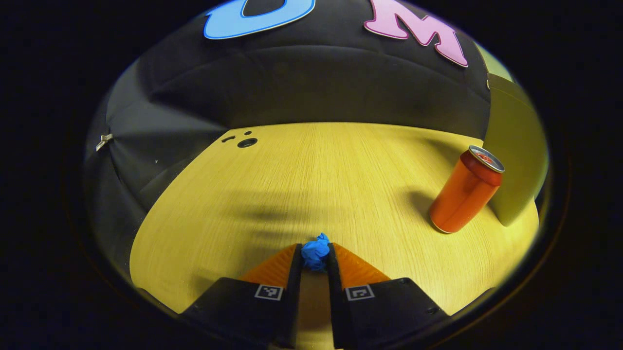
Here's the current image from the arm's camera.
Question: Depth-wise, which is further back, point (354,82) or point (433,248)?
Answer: point (354,82)

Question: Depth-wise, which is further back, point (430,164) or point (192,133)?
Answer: point (192,133)

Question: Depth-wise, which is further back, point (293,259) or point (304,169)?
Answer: point (304,169)

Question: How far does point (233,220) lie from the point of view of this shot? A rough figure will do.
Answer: roughly 0.18m

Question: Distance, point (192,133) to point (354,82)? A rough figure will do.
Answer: roughly 0.54m

